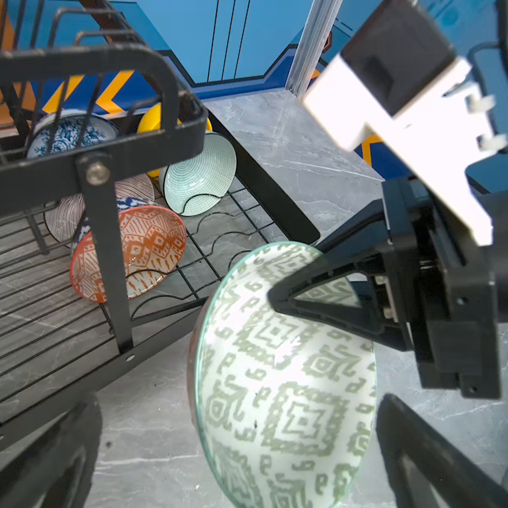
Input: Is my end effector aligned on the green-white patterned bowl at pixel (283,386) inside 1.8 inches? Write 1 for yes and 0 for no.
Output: 0
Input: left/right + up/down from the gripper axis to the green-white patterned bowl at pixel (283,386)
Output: 1.1 inches to the right; 2.6 inches down
